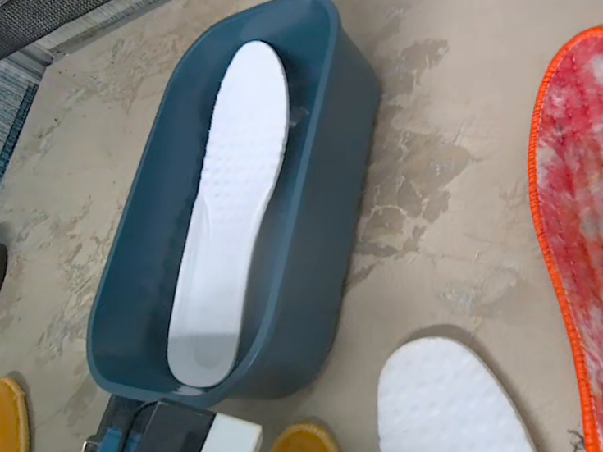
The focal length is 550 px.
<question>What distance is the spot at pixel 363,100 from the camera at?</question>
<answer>14.2 inches</answer>
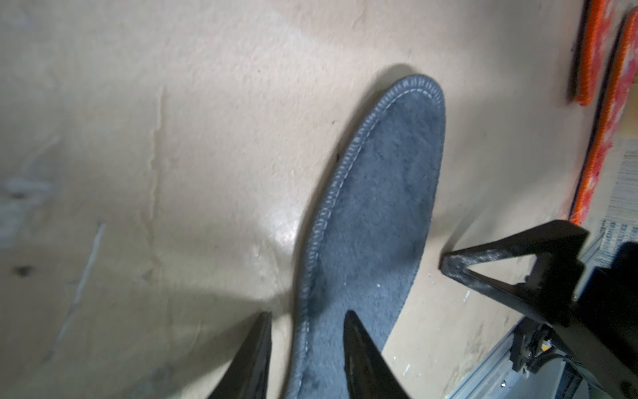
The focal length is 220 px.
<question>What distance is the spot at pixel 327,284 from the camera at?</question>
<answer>4.1 inches</answer>
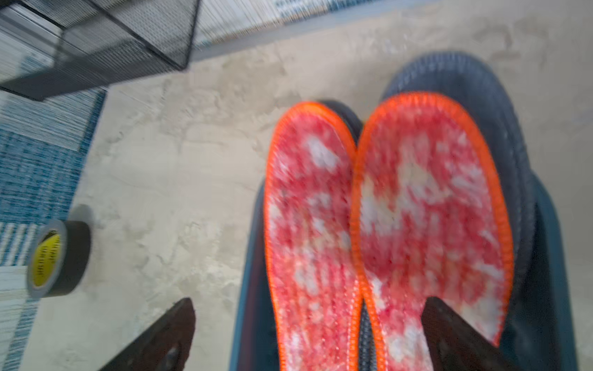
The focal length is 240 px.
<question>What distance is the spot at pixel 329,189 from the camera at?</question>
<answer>5.9 inches</answer>
